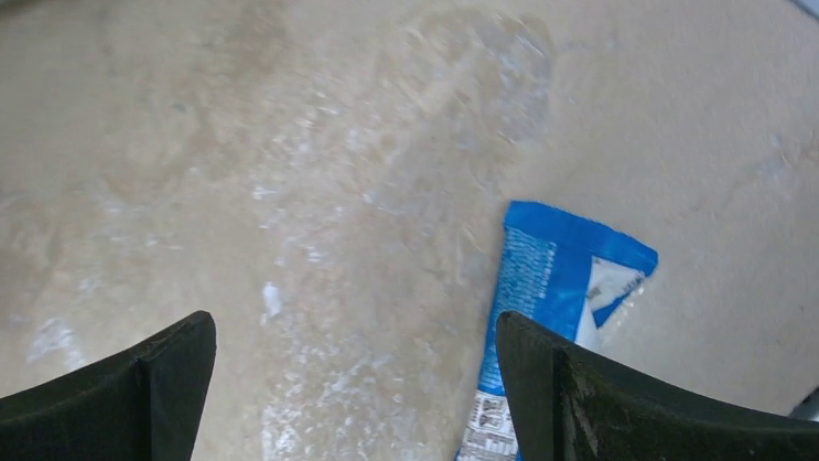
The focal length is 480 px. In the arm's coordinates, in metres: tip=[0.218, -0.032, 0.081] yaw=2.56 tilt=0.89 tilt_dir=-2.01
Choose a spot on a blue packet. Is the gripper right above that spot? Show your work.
Blue packet: at (573, 265)
Going straight down, the gripper lands at: (385, 301)
Gap right in the image: about 0.079 m
Gap up in the image: about 0.018 m
Image right, in the arm's axes = (cos(yaw), sin(yaw)) = (cos(2.56), sin(2.56)) = (-0.836, 0.549)
Image up, in the arm's axes = (-sin(yaw), cos(yaw)) = (-0.549, -0.836)
Move = gap right * image right + gap up * image up = 0.079 * (-0.836, 0.549) + 0.018 * (-0.549, -0.836) = (-0.076, 0.028) m
Goal = tip + move = (0.218, -0.032) + (-0.076, 0.028) = (0.142, -0.004) m
Distance to move = sqrt((-0.076)^2 + 0.028^2) = 0.081 m
Lined up (within 0.02 m)? 0.081 >= 0.02, so no
